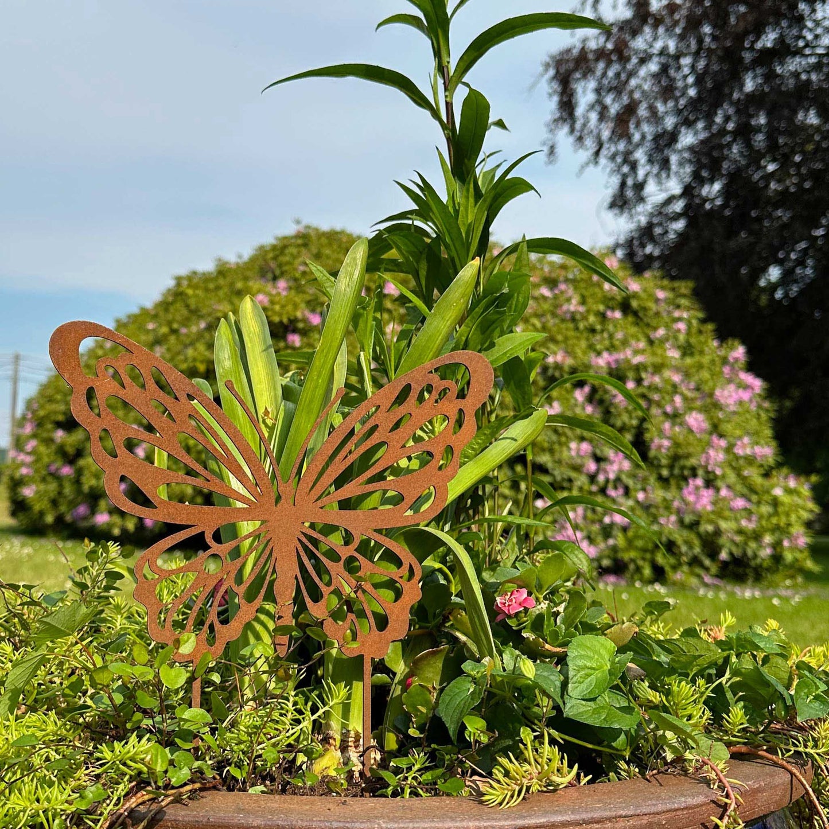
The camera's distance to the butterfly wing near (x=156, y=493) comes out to 642 millimetres.
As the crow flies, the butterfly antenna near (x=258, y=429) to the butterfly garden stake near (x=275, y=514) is 47 millimetres.
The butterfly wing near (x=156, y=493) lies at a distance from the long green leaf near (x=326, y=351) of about 129 millimetres.
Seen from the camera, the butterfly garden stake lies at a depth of 640 millimetres.
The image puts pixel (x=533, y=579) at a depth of 706 millimetres.
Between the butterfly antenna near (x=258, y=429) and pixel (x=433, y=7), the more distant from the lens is pixel (x=433, y=7).
